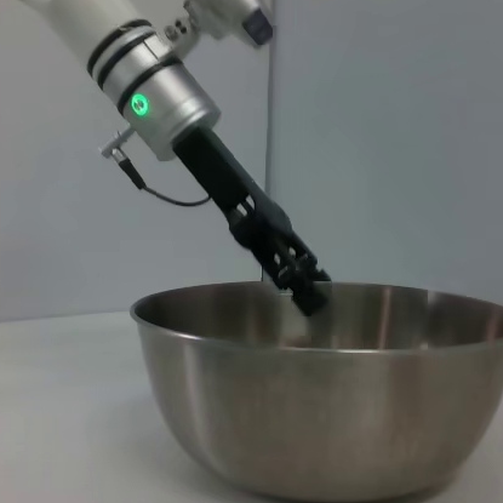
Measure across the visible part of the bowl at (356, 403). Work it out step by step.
Real size: about 19.2 cm
Opposite edges: (153, 390), (501, 395)
Size in pixels = sqrt((501 - 153)^2 + (395 - 390)^2) = 348 px
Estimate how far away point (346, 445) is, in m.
0.366
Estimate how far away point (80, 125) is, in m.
0.872
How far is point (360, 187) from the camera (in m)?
0.898
